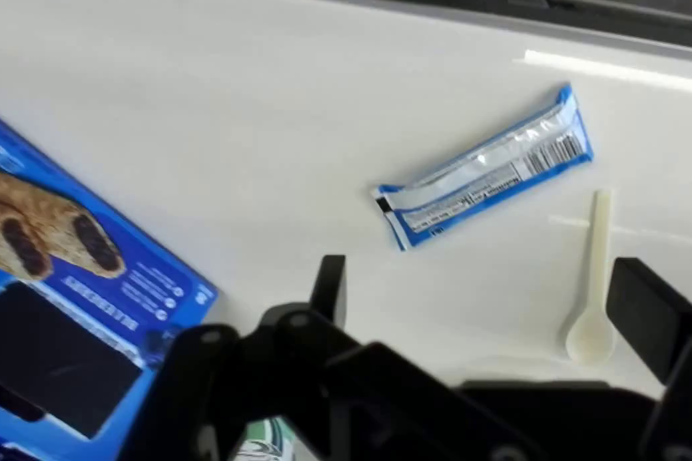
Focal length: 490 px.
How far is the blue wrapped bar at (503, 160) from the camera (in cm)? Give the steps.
Actual size ≈ 13.4 cm
Edge pixels: (387, 222), (582, 119)
Size in pixels = √((582 − 387)² + (222 − 119)²) = 221 px
Depth = focal length × actual size ÷ size in pixels = 490 × 13.4 ÷ 221 = 29.7 cm
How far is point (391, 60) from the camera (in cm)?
27.8
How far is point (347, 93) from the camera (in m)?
0.289
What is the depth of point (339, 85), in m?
0.287
